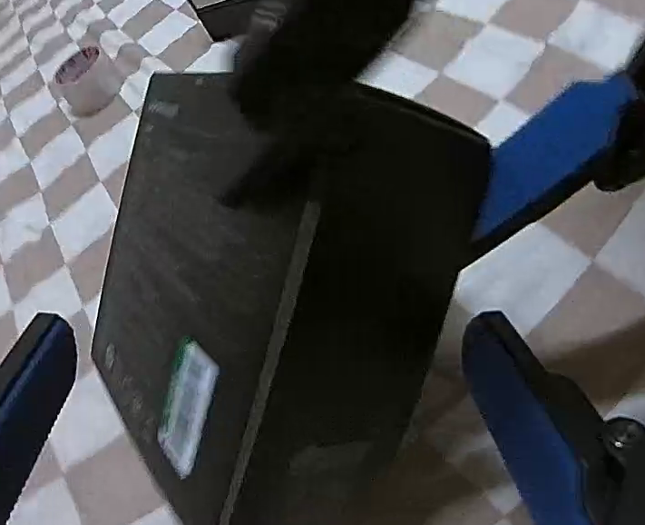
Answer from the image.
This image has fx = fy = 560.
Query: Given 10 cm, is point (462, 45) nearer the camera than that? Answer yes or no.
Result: No.
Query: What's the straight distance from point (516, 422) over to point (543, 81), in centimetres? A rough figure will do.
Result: 17
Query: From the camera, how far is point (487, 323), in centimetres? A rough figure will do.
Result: 12
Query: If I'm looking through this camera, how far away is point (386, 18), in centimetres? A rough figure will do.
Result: 6
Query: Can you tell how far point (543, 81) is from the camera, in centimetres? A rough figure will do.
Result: 22
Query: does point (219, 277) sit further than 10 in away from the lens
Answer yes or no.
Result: No.
